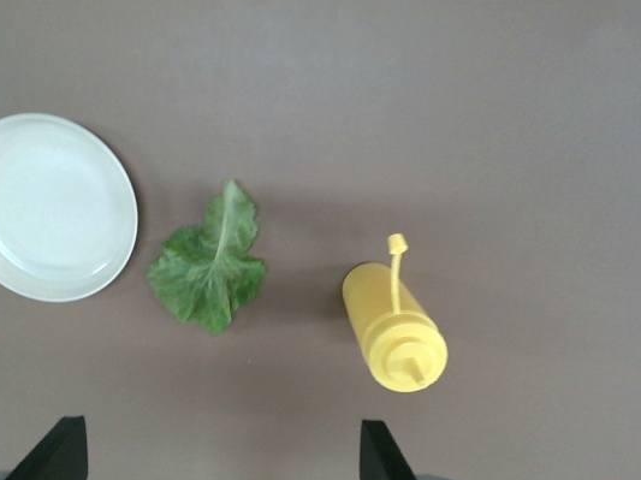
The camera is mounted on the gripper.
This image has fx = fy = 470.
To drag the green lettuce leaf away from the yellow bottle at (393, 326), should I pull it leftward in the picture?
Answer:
yes
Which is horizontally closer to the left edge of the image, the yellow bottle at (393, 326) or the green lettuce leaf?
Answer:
the green lettuce leaf
